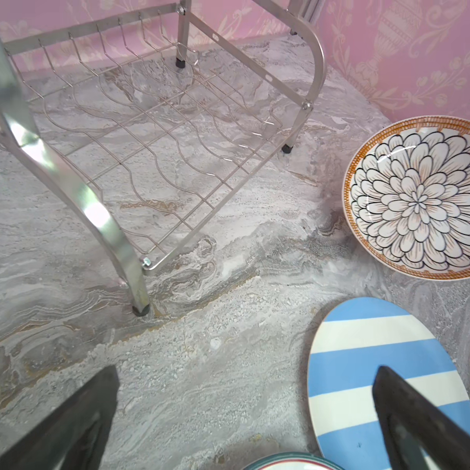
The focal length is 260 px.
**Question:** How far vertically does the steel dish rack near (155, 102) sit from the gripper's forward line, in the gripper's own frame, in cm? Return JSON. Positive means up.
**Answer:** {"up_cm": 7}

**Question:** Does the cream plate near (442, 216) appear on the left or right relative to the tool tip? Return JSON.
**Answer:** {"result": "right"}

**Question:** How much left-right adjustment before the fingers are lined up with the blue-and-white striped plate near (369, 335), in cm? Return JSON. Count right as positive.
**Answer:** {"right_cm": 15}

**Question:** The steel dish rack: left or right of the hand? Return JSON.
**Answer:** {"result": "left"}

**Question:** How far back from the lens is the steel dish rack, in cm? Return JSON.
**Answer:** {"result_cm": 39}

